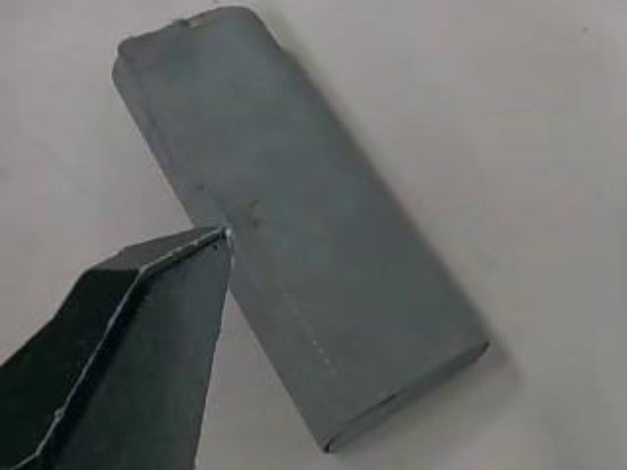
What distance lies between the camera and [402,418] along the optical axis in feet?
0.808

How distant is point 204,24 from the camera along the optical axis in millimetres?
291

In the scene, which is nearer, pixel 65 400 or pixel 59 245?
pixel 65 400

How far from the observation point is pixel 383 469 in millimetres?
239

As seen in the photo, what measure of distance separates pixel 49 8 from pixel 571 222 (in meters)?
0.228

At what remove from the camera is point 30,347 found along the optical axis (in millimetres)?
73

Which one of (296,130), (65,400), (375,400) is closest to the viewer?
(65,400)

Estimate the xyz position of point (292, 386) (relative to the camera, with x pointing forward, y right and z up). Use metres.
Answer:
(0.238, -0.005, -0.045)

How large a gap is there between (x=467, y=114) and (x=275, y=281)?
10.9cm

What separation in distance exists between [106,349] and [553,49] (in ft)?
0.941

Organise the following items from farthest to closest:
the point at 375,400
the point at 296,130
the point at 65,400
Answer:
the point at 296,130
the point at 375,400
the point at 65,400

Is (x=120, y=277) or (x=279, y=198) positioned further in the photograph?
(x=279, y=198)

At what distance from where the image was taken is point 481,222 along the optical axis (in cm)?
27.8

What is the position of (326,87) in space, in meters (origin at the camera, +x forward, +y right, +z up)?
(0.306, 0.006, 0.059)

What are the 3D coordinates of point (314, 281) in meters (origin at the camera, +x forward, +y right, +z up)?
(0.245, 0.001, -0.014)

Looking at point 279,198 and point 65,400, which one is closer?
point 65,400

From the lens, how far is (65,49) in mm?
316

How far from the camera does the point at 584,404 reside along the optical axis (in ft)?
0.810

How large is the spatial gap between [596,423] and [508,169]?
0.320 ft

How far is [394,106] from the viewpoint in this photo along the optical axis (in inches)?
11.90

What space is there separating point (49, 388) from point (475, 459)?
7.69 inches

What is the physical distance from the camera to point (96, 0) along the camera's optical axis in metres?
0.328

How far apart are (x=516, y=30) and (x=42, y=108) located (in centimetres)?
19.5
